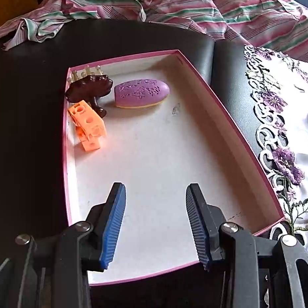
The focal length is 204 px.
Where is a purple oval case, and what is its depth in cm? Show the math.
Pixel: (141, 93)
Opposite edges: (114, 95), (169, 92)
Span in pixels = √((169 - 114)² + (95 - 92)²) = 55 px
Actual span ≈ 7.4 cm
Distance = focal length · actual span / span in pixels = 204 · 7.4 / 55 = 27.4 cm
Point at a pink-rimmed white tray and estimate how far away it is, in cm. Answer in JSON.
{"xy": [235, 131], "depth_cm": 22.3}
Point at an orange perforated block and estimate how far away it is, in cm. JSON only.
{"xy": [87, 129], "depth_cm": 18.0}
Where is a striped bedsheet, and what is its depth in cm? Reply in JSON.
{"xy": [189, 6], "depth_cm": 58.2}
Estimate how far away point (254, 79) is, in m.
0.348
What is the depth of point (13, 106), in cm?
28.5
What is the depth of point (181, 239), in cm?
17.4
